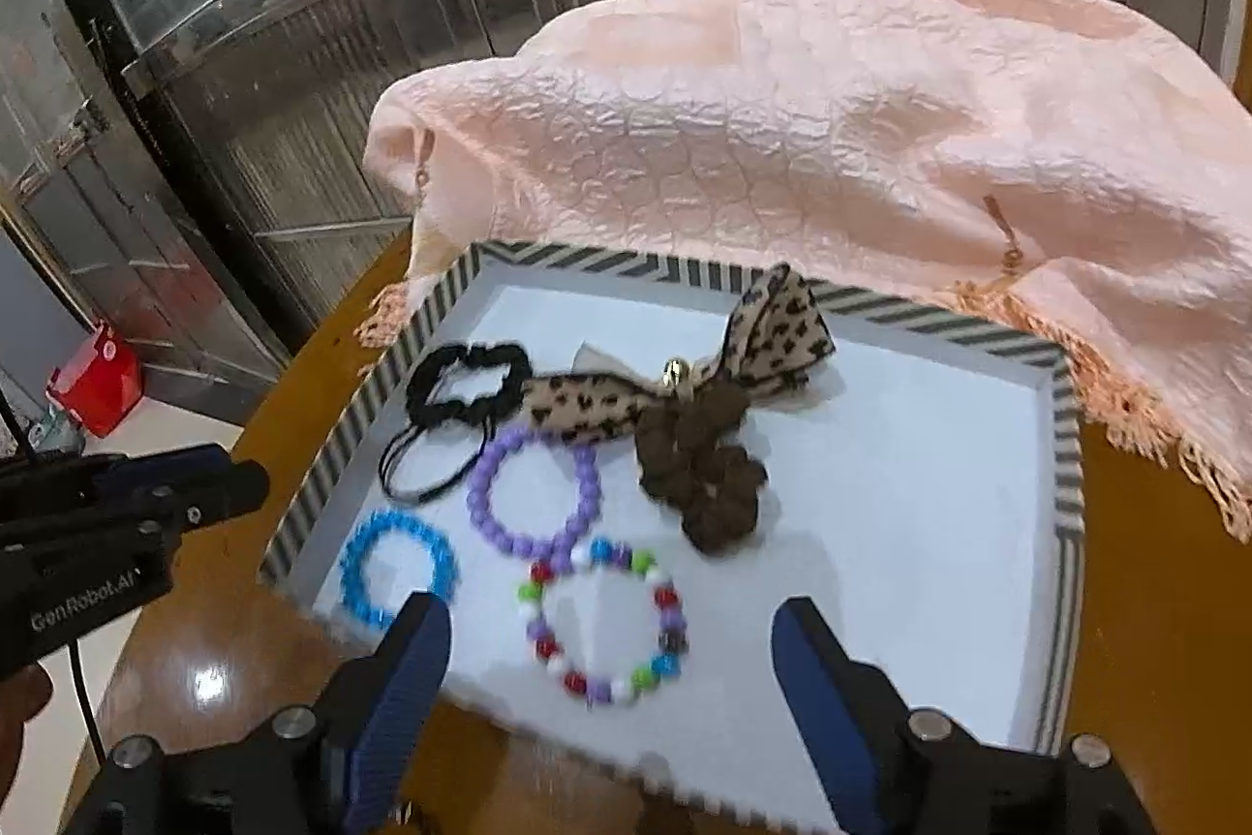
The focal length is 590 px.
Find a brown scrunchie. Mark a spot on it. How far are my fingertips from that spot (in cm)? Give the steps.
Where the fingertips would meet: pixel (611, 613), depth ≈ 12.9 cm
Brown scrunchie: pixel (693, 472), depth ≈ 23.8 cm
Forward = object depth - fingertip depth = 23.8 - 12.9 = 10.9 cm
Right of the fingertips ≈ 3.4 cm
Down from the fingertips ≈ -2.8 cm
Straight-line distance = √(forward² + right² + down²) = √(10.9² + 3.4² + (-2.8)²) = 11.8 cm
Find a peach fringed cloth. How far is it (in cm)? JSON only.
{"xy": [866, 100], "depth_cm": 24.9}
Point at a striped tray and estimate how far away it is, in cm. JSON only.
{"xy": [925, 493], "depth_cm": 23.1}
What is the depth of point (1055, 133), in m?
0.211
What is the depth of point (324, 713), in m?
0.076
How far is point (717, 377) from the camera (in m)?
0.259
